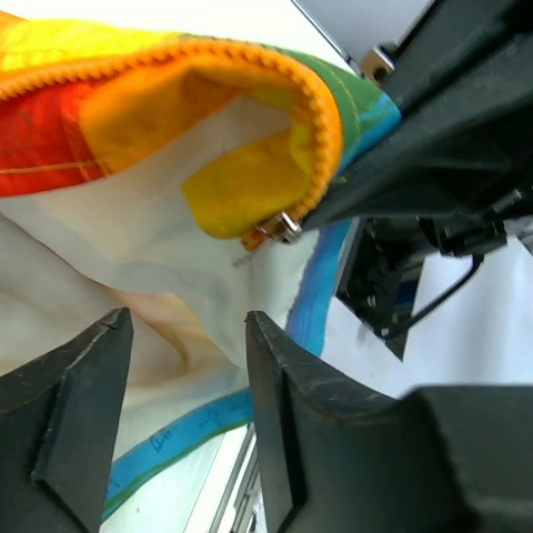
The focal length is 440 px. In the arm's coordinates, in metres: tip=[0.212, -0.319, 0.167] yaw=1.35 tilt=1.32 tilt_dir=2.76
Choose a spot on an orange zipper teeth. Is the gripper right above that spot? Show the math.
Orange zipper teeth: at (308, 83)
Where the gripper would land: (63, 376)
Error right in the image ≈ -0.017 m (as if seen from straight overhead; perspective puts the point's pixel right of the landing spot)
Error up in the image ≈ 0.029 m
Image right, in the arm's axes = (cos(yaw), sin(yaw)) = (cos(1.35), sin(1.35)) = (0.219, 0.976)
Image up, in the arm's axes = (-sin(yaw), cos(yaw)) = (-0.976, 0.219)
Move = error right * image right + error up * image up = -0.017 * (0.219, 0.976) + 0.029 * (-0.976, 0.219) = (-0.032, -0.010) m
Goal = tip + move = (0.212, -0.319) + (-0.032, -0.010) = (0.180, -0.329) m
Distance to move = sqrt((-0.032)^2 + (-0.010)^2) = 0.034 m
Lined up (within 0.02 m)? 0.034 >= 0.02, so no
